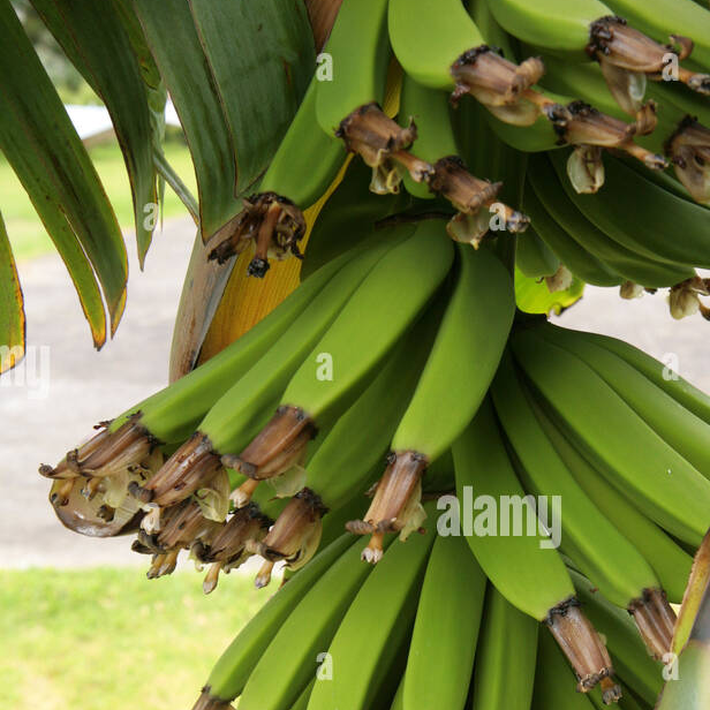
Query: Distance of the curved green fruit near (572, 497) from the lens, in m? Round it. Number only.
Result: 0.94
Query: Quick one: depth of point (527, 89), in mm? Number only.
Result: 809
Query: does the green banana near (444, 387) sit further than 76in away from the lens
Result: No.
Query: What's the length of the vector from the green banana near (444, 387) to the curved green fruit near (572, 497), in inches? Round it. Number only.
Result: 4
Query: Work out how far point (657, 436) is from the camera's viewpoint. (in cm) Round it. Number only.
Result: 95
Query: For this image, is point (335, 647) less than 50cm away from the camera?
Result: No.
